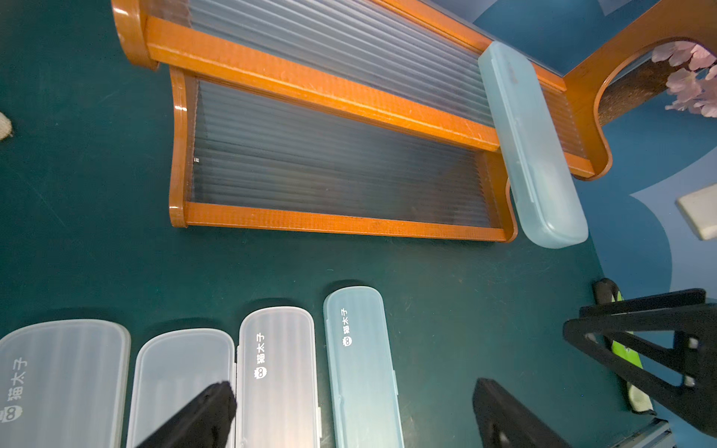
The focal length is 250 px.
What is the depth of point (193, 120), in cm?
25.9
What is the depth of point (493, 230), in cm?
42.1
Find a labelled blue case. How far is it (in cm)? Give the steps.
Location: (364, 389)
Opposite edges: (330, 371), (392, 365)
Apparent size = √((392 − 330)² + (371 − 365)²) = 62 px
Physical size ≈ 7.3 cm
Depth = focal length × physical size / apparent size = 250 × 7.3 / 62 = 29.4 cm
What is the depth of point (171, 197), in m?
0.22
